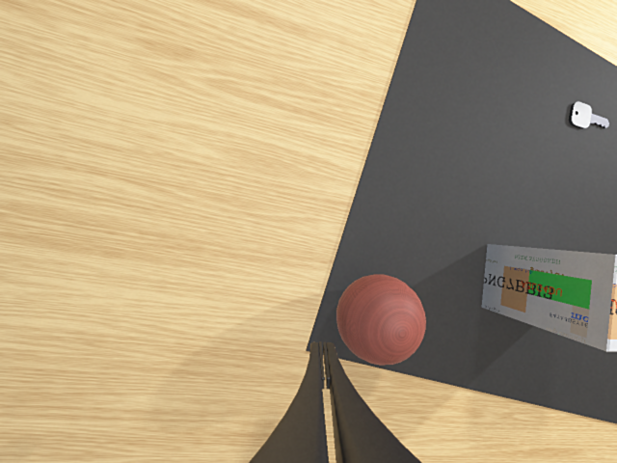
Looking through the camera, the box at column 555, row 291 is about 18.2 centimeters away.
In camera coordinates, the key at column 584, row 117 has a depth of 25.3 centimeters.
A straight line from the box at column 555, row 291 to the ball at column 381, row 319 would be 12.1 centimeters long.
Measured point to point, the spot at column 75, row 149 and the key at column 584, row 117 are 40.1 centimeters apart.
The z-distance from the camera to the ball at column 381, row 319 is 16.0 centimeters.
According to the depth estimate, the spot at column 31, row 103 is 16.9 centimeters from the camera.
